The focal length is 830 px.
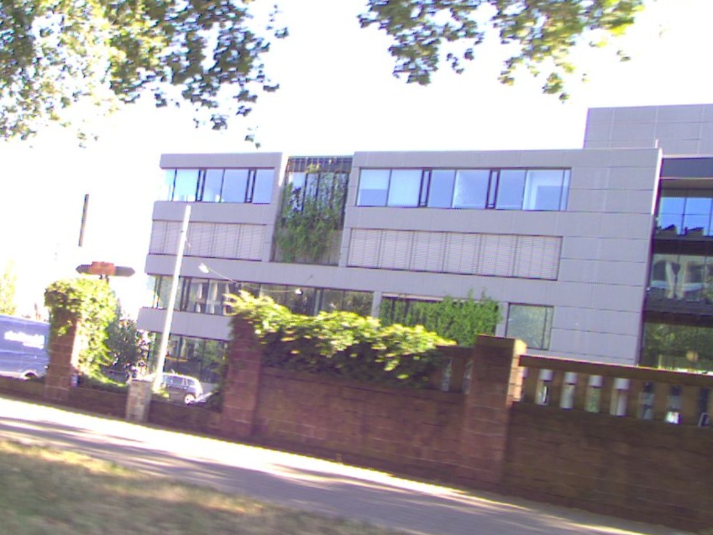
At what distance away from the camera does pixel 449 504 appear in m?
11.9

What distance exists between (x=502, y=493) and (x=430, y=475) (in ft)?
4.01

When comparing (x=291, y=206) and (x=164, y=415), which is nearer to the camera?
(x=164, y=415)

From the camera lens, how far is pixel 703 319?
49027 millimetres

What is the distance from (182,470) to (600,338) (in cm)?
3962

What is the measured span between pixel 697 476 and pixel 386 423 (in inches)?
190

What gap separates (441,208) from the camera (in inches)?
2292

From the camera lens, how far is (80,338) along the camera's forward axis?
1791 centimetres

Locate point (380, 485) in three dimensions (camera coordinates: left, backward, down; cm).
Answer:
(-36, -1284, 321)

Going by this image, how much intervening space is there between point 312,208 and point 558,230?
1499 centimetres

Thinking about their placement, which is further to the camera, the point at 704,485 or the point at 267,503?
the point at 704,485

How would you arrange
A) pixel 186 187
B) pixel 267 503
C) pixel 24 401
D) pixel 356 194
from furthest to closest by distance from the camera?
pixel 186 187 → pixel 356 194 → pixel 24 401 → pixel 267 503

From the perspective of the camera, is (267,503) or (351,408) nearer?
(267,503)

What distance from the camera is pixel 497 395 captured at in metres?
14.5

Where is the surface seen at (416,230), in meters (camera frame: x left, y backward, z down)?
(-3.42, -52.04, -2.09)

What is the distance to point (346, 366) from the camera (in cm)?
1560

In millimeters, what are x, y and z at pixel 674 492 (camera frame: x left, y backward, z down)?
(-4746, -13501, 3320)

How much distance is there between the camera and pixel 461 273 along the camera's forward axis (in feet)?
166

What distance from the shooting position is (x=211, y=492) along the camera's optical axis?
9046 mm

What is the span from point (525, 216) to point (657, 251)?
7418mm

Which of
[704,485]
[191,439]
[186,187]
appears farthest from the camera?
[186,187]

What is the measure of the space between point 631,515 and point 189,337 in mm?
45939

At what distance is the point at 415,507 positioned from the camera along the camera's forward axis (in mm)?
10912
